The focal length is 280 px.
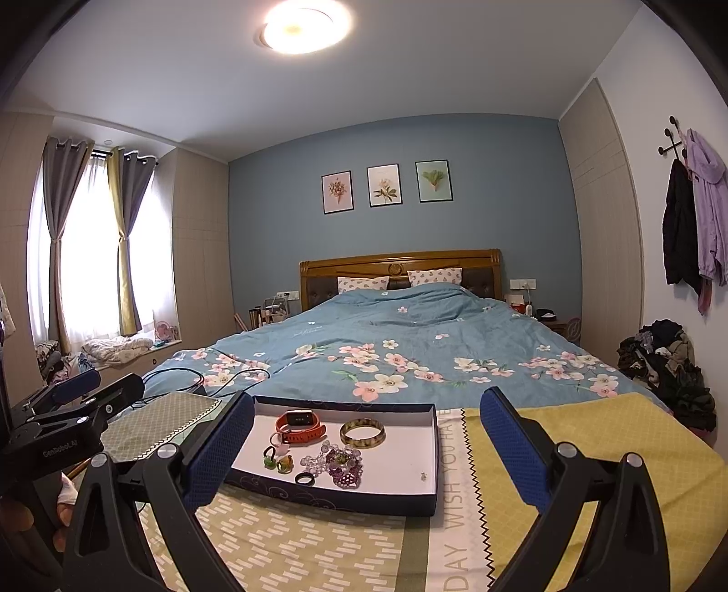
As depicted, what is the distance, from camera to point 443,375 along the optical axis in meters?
0.794

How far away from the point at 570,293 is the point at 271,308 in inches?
114.91

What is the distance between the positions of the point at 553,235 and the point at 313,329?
223.1 centimetres

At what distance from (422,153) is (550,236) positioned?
4.605ft

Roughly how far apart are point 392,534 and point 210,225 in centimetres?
311.3

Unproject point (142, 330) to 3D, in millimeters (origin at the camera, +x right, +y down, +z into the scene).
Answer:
(-2137, 148, 2043)

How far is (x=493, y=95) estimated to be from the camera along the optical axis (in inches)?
65.79

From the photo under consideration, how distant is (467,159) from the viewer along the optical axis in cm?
213.6

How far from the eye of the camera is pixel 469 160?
2.131m

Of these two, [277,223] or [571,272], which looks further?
[277,223]

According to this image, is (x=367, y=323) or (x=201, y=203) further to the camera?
(x=201, y=203)

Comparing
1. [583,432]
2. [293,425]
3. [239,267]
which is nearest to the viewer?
[583,432]

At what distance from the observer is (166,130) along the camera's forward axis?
5.274 feet

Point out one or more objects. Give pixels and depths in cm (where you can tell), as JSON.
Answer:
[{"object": "orange smartwatch", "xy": [300, 426]}, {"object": "shallow dark blue tray", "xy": [328, 499], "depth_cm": 22.5}, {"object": "black ring", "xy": [305, 479]}, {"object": "tortoiseshell bangle", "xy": [363, 433]}, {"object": "yellow-green charm", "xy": [285, 463], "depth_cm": 29.4}]

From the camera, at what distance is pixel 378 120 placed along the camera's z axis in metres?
2.267

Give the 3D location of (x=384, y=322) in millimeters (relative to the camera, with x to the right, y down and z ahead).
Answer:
(97, 38, 1452)

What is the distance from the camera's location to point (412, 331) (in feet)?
4.305

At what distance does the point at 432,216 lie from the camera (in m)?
2.304
